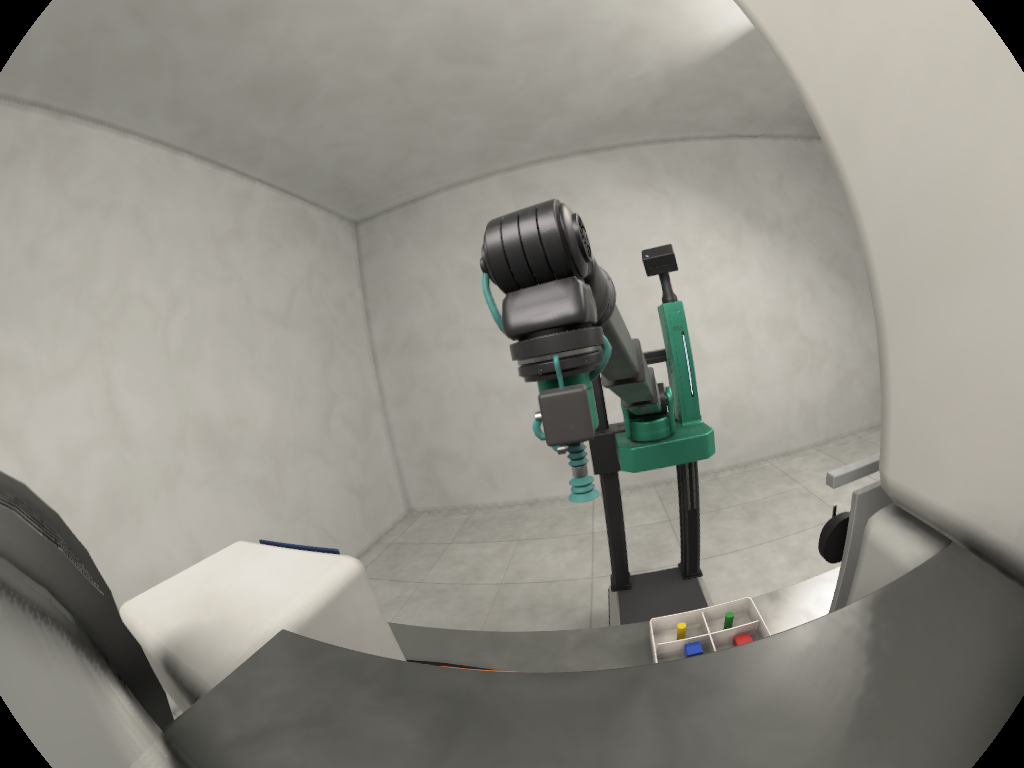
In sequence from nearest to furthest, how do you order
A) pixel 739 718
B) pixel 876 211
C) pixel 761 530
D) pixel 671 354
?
1. pixel 739 718
2. pixel 876 211
3. pixel 671 354
4. pixel 761 530

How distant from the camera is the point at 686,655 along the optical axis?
42.8cm

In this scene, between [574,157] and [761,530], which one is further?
[574,157]

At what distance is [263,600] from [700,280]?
11.488ft

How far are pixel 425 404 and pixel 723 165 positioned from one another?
3.895 m

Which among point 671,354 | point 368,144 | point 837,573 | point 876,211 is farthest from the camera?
point 368,144

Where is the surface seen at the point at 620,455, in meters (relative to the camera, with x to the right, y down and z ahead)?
(0.371, 0.245, 1.183)

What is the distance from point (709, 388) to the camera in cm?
297.7

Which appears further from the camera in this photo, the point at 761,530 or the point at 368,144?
the point at 368,144

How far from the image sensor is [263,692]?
0.127 meters

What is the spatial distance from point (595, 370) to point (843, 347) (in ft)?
13.467

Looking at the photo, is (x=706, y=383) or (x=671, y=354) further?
(x=706, y=383)

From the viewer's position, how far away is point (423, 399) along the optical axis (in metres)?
3.561

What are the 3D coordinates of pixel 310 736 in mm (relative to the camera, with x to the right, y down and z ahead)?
(-105, 184, 101)

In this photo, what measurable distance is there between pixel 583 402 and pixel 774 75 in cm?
346.4

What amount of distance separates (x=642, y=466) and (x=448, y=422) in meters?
2.623

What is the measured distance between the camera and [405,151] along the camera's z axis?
2.470 meters

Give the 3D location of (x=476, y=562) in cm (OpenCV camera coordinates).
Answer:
(-26.4, 132.7, 245.5)

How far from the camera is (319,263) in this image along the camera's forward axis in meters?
2.918

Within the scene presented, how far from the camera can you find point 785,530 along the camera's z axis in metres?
1.760

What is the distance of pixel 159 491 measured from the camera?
47.54 inches

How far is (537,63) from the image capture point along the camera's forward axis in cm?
169.1

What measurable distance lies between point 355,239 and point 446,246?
1.140 m
